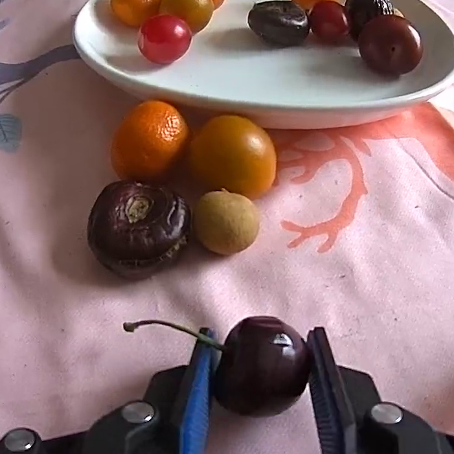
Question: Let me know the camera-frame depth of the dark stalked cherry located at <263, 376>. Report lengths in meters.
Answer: Around 0.103 meters.

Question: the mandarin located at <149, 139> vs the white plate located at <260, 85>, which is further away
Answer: The white plate lies farther out.

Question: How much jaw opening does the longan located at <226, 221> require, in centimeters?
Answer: Looks like 2.5 centimeters.

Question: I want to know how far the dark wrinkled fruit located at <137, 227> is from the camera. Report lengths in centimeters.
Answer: 13.9 centimeters from the camera.

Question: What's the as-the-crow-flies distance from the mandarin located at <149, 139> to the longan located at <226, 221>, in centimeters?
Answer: About 4.6 centimeters, straight-line.

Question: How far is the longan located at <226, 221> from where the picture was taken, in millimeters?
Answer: Close to 144 millimeters.

